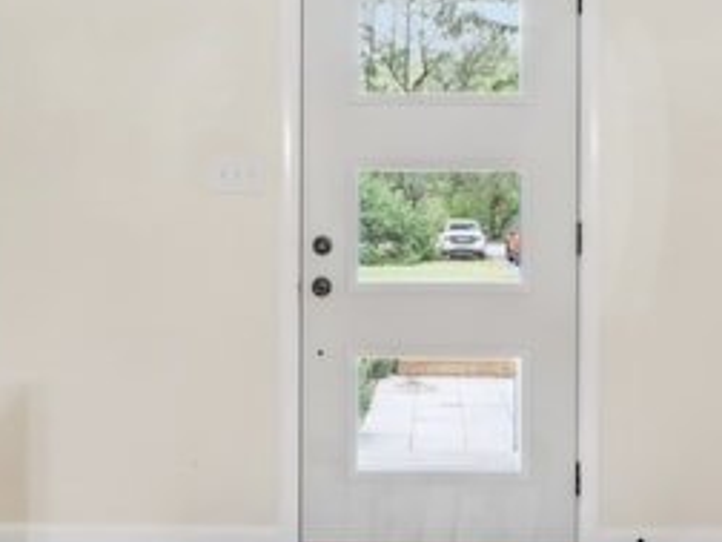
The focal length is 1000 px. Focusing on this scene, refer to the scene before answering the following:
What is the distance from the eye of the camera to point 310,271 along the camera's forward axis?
10.8ft

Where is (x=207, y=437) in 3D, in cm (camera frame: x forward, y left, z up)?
(330, 49, -53)

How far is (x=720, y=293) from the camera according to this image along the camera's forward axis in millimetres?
3154

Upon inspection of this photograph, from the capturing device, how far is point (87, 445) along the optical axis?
10.9 feet

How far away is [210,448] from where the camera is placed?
130 inches

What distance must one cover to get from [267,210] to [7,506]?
127 cm

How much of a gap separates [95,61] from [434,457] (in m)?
1.68

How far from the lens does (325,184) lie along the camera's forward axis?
128 inches

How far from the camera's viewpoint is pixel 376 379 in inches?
130

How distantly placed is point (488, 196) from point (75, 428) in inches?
60.1

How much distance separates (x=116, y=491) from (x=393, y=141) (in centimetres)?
144

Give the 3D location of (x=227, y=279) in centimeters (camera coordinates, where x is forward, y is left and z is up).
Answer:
(327, 42, -2)

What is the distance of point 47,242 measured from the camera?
3.30 meters

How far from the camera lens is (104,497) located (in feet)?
10.9

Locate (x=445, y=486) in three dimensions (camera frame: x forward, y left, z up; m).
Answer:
(3.29, -0.28, -0.69)

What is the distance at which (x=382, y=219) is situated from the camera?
326 centimetres

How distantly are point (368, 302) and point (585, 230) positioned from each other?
74 cm

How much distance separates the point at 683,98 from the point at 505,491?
1.39 metres
